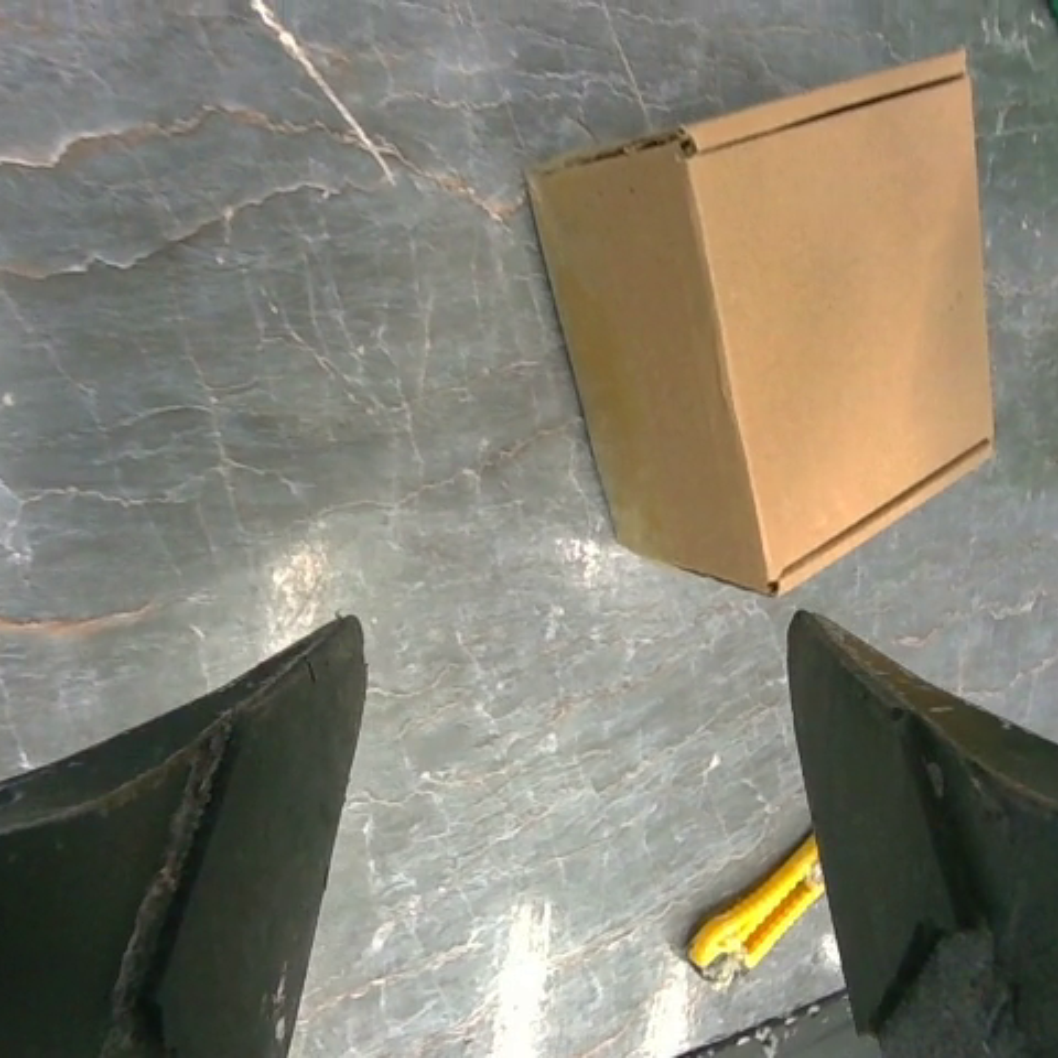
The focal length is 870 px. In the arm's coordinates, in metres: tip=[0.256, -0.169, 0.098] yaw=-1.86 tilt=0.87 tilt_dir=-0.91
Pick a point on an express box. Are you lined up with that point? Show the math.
Express box: at (794, 309)
Going straight down, the gripper lands at: (378, 551)
Gap right in the picture ≈ 0.079 m
Gap up in the picture ≈ 0.059 m
Picture right, in the arm's axes = (cos(yaw), sin(yaw)) = (cos(-1.86), sin(-1.86)) = (-0.285, -0.958)
Picture up, in the arm's axes = (-sin(yaw), cos(yaw)) = (0.958, -0.285)
Move = gap right · picture right + gap up · picture up = 0.079 · (-0.285, -0.958) + 0.059 · (0.958, -0.285) = (0.034, -0.092) m
New position = tip + move = (0.256, -0.169) + (0.034, -0.092) = (0.290, -0.261) m
Length of the move = √(0.034² + (-0.092)²) = 0.098 m
Lined up (within 0.02 m)? 0.098 ≥ 0.02, so no
